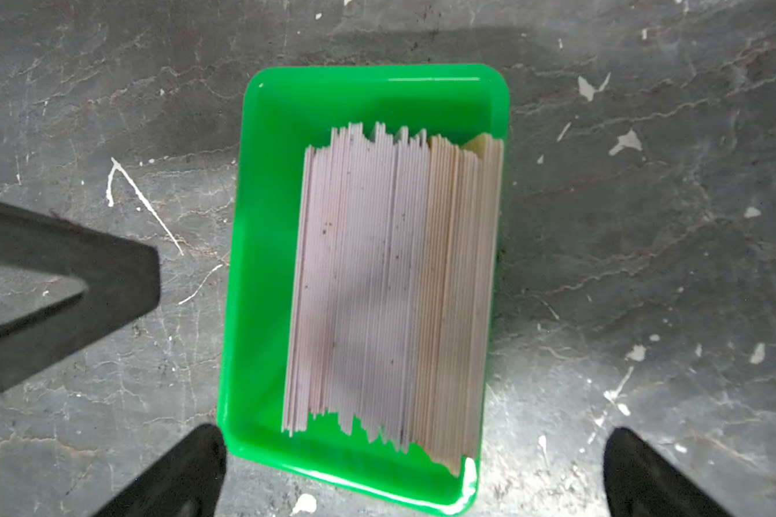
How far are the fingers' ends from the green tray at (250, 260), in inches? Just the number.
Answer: 3
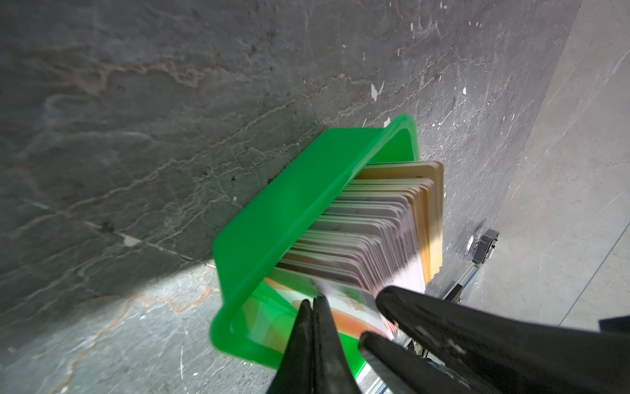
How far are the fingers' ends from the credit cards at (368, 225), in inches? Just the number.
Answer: 2
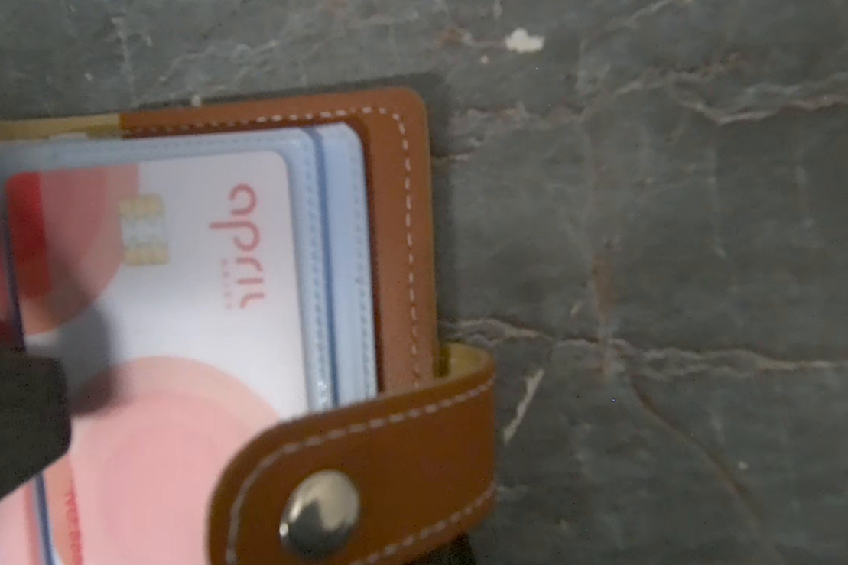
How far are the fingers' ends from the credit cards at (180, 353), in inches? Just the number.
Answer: 2
